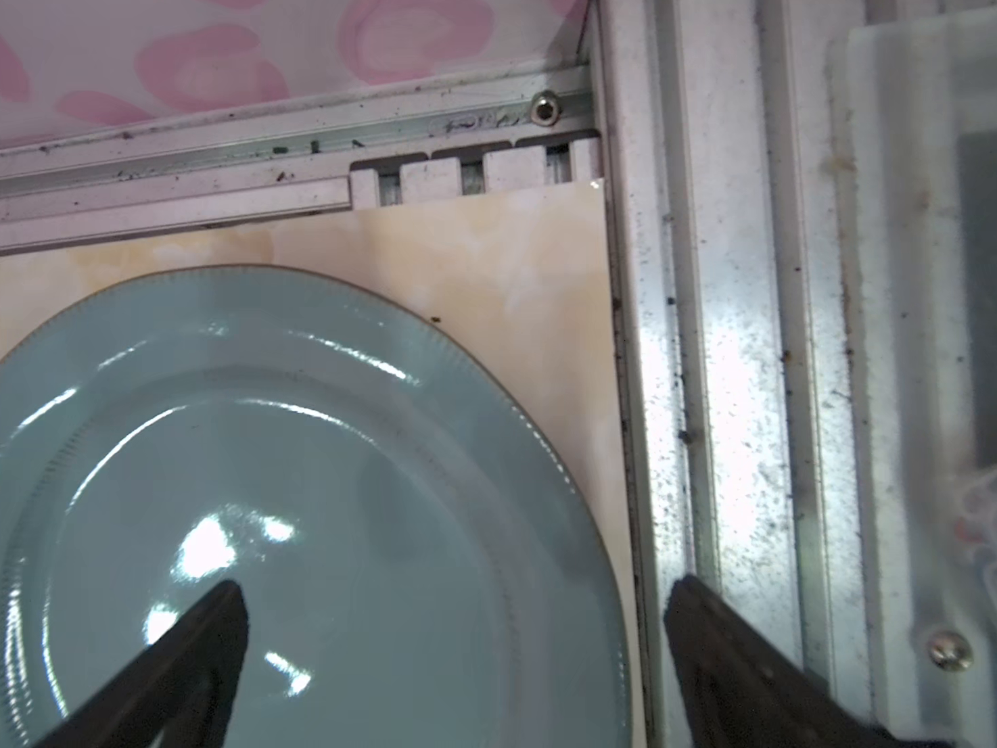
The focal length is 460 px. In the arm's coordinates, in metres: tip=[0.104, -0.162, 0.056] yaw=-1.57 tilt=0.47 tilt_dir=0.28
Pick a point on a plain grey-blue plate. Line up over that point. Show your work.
Plain grey-blue plate: pixel (264, 466)
Going straight down, the gripper lands at: (467, 521)
Gap right in the picture ≈ -0.068 m
Gap up in the picture ≈ 0.013 m
Picture right, in the arm's axes = (cos(yaw), sin(yaw)) = (cos(-1.57), sin(-1.57)) = (0.001, -1.000)
Picture up, in the arm's axes = (-sin(yaw), cos(yaw)) = (1.000, 0.001)
Move = gap right × picture right + gap up × picture up = -0.068 × (0.001, -1.000) + 0.013 × (1.000, 0.001) = (0.013, 0.068) m
New position = tip + move = (0.104, -0.162) + (0.013, 0.068) = (0.117, -0.094) m
Distance to move = √(0.013² + 0.068²) = 0.069 m
Lined up before the move (within 0.02 m)? 0.069 ≥ 0.02, so no
